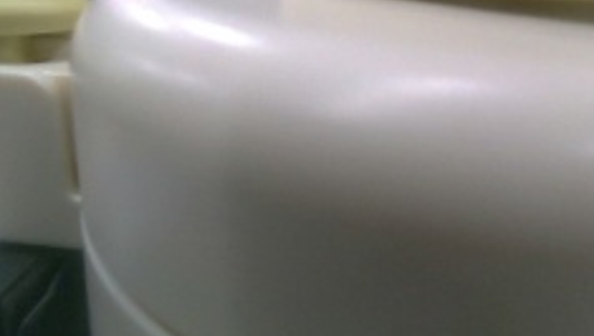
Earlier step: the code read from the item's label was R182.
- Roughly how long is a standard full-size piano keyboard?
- About 1.2 metres
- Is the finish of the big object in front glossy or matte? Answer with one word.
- Glossy
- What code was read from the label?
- The code read from the label was R182.
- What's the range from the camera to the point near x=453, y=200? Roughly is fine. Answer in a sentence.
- It's 4 centimeters away.
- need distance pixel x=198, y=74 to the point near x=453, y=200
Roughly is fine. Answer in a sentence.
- That's roughly 2 centimeters.
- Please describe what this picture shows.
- It is a blurry close-up of a rounded, pale object that fills most of the view, with another pale piece and some yellow at the left.
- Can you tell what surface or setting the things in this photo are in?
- No, the view is too close and blurry to tell, though there is a dark area at the lower left.
